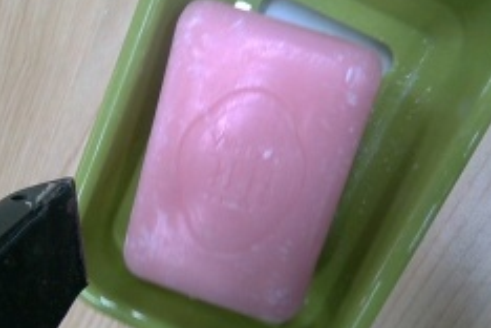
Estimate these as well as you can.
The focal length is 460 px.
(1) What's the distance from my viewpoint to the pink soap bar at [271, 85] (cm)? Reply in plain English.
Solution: Its depth is about 10.7 cm.
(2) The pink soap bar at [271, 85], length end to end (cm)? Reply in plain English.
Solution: About 7.2 cm, I think.
